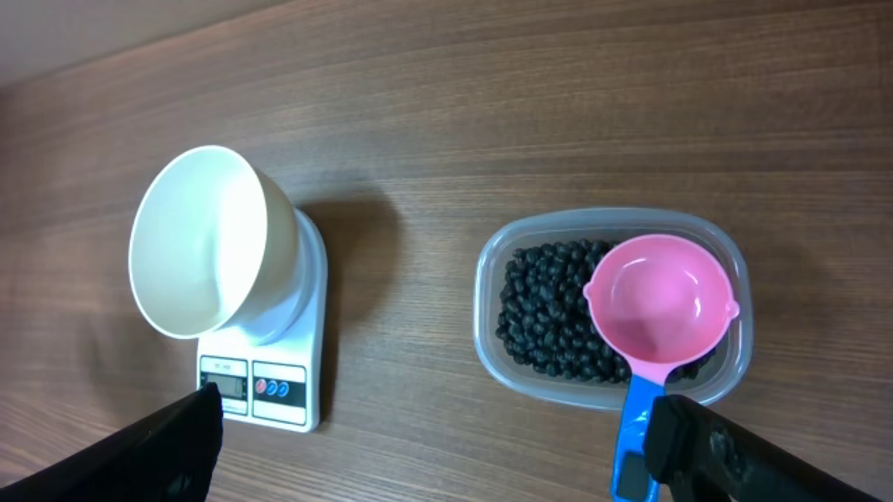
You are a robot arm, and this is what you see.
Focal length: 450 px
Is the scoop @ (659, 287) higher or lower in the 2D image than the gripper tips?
Higher

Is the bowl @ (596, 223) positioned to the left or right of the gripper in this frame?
right

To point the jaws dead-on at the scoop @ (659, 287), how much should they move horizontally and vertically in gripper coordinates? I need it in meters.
right by 0.131 and down by 0.064

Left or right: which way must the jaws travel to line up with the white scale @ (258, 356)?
left

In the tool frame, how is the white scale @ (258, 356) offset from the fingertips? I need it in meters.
left by 0.180, down by 0.204 and forward by 0.282

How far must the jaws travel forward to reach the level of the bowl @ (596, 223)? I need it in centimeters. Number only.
20.0

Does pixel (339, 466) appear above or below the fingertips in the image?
Below

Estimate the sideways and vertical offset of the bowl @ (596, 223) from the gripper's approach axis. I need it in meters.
right by 0.098 and down by 0.034

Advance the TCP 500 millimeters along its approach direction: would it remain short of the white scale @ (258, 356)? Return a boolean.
False

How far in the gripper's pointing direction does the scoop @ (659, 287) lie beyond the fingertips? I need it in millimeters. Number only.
170

